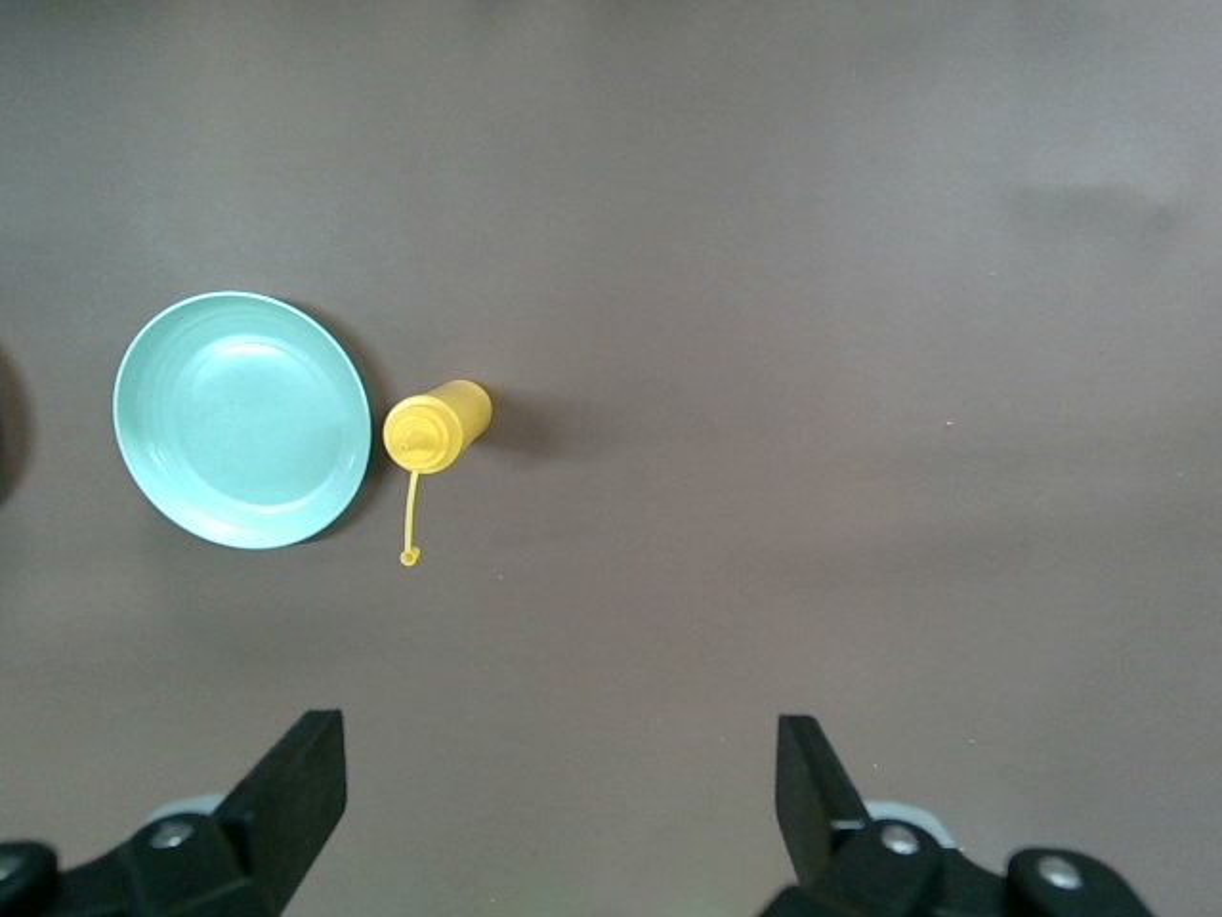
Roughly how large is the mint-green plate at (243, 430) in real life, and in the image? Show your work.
Physical size ~ 19.8 cm
Edge pixels: (242, 293), (242, 547)
Apparent size = 547 - 293 = 254 px
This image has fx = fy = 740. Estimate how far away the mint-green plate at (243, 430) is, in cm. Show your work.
Depth = focal length * physical size / apparent size = 740 * 19.8 / 254 = 57.7 cm
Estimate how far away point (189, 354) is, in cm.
57.0
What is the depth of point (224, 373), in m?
0.57
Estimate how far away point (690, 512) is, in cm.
59.9
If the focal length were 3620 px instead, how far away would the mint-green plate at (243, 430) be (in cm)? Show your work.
Depth = focal length * physical size / apparent size = 3620 * 19.8 / 254 = 282.2 cm
